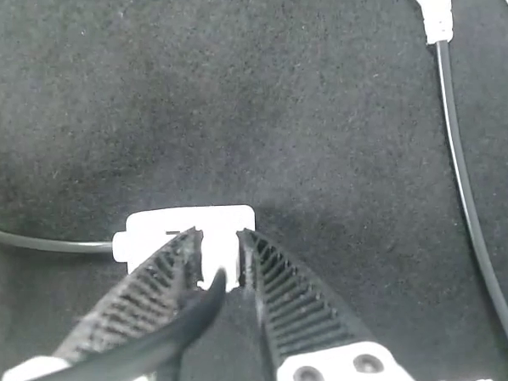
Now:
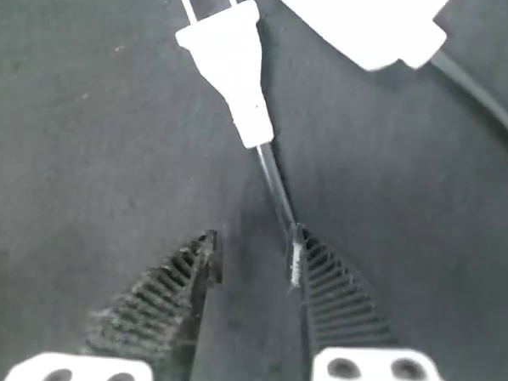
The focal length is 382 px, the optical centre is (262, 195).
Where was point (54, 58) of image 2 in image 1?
out of view
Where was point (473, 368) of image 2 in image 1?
out of view
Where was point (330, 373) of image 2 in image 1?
on the gripper
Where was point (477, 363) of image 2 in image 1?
out of view
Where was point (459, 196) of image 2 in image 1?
out of view
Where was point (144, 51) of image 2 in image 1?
out of view
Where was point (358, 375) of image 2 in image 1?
on the gripper
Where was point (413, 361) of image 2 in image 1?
on the gripper
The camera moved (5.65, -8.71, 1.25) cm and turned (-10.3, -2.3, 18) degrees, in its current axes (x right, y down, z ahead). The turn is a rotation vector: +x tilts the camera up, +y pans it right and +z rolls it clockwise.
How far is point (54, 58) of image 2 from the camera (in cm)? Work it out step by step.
In image 1: out of view, so can't triangulate
Estimated depth ≈ 12.4 cm
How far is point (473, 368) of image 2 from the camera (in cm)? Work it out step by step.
In image 1: out of view, so can't triangulate
Estimated depth ≈ 13.2 cm
